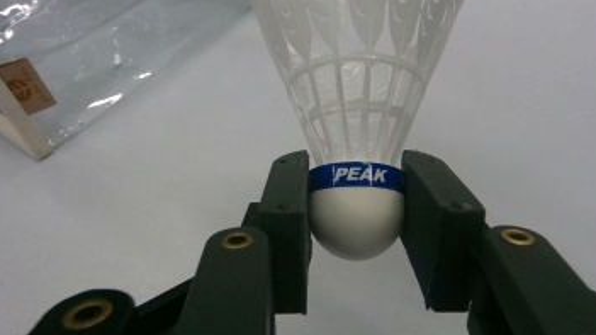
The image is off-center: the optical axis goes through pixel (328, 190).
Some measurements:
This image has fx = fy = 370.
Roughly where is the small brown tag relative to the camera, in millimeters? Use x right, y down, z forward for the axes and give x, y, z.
[-183, -67, 215]
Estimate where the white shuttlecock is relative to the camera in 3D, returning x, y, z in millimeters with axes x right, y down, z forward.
[11, -29, 92]
